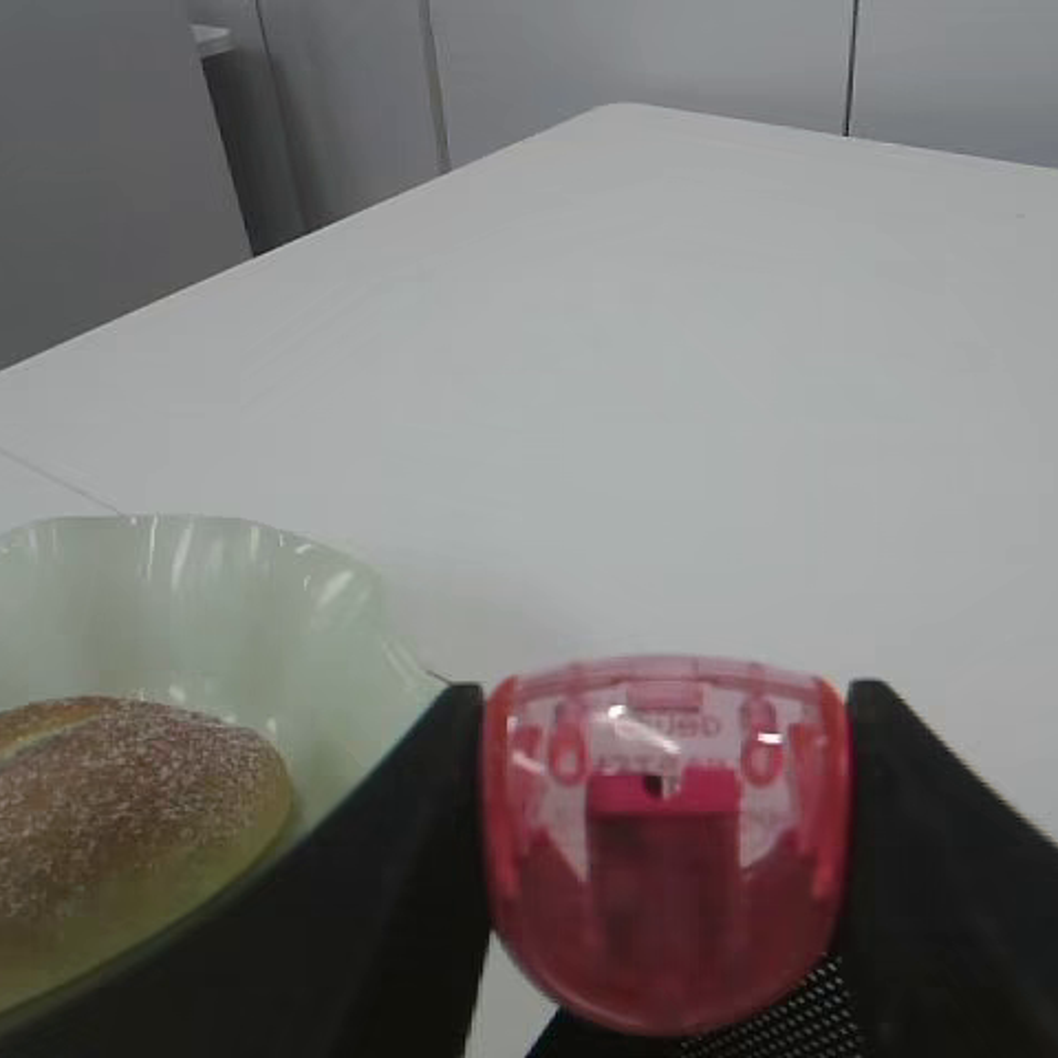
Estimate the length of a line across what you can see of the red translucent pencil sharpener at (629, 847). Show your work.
True span ≈ 3.5 cm
Opposite edges: (483, 847), (845, 847)
Span in pixels = 845 - 483 = 362 px
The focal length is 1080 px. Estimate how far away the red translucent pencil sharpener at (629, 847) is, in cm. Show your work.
Distance = focal length · true span / span in pixels = 1080 · 3.5 / 362 = 10.4 cm
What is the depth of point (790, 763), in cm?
10.3
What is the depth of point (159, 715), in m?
0.296
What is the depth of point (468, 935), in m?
0.101
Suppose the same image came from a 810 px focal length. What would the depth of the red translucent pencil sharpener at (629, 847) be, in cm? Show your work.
Distance = focal length · true span / span in pixels = 810 · 3.5 / 362 = 7.8 cm
